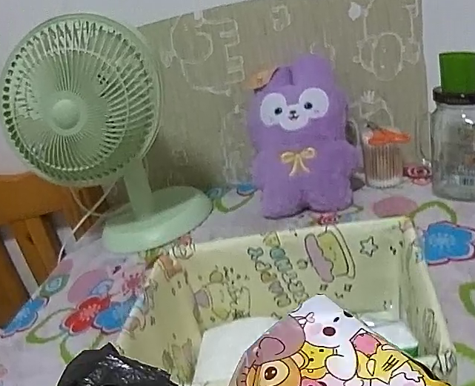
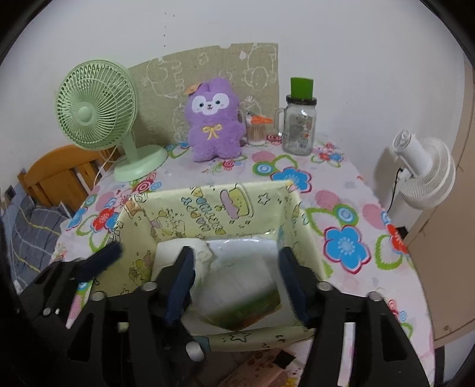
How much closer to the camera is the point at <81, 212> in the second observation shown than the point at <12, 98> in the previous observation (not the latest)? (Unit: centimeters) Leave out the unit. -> 16.9
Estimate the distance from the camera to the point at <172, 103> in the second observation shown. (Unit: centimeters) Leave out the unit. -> 45.2
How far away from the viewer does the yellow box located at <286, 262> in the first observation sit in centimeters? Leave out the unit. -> 34.1
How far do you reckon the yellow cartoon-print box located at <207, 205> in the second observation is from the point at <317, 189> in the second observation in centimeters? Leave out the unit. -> 22.0
